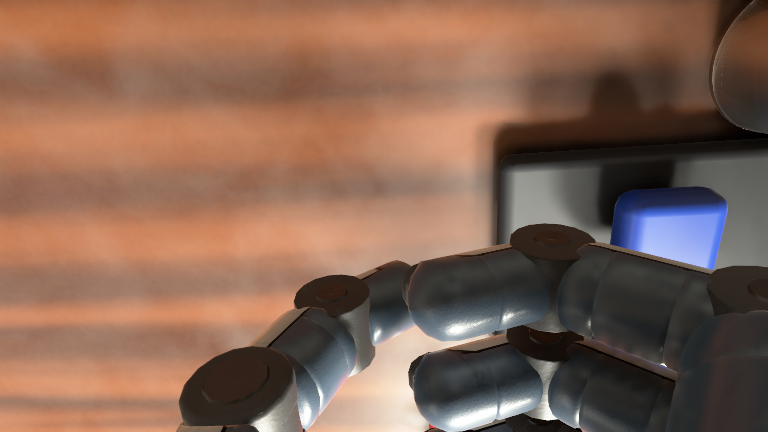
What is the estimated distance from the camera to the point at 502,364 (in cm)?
9.2

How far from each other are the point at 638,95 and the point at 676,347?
180 mm

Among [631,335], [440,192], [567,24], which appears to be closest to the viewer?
[631,335]

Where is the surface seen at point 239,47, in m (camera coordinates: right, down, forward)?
(-0.068, -0.079, 0.212)

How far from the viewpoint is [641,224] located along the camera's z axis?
19.4 cm

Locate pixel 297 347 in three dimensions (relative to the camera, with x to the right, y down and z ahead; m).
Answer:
(-0.019, 0.028, 0.098)

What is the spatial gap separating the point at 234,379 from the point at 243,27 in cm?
17.3

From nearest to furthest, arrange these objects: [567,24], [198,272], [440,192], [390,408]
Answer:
[567,24] < [440,192] < [198,272] < [390,408]

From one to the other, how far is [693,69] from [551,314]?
0.613 ft

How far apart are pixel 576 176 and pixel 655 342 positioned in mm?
157

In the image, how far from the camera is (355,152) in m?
0.23

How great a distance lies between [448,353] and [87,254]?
0.25 m

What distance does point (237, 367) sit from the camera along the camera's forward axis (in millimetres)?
91

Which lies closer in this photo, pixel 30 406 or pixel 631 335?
pixel 631 335

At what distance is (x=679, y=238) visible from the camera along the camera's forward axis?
0.20m

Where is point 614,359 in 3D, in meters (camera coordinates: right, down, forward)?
(0.045, 0.028, 0.089)

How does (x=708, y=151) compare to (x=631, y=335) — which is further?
(x=708, y=151)

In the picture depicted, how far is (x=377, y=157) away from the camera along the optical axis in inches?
9.10

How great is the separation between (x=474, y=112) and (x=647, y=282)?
0.16 metres

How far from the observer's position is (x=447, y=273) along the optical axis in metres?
0.08

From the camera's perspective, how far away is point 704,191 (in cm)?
19.4

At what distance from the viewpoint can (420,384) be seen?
93 millimetres

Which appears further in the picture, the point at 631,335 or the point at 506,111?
the point at 506,111
